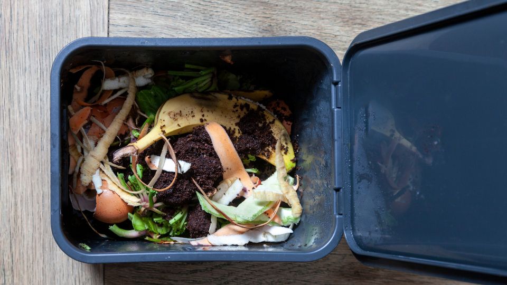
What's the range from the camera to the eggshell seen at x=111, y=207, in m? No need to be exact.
0.52

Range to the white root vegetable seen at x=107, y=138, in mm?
528

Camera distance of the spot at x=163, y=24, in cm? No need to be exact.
55

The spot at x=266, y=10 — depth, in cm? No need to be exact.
56

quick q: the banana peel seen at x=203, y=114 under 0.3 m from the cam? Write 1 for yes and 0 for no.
0

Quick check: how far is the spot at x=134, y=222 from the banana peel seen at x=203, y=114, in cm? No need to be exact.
12

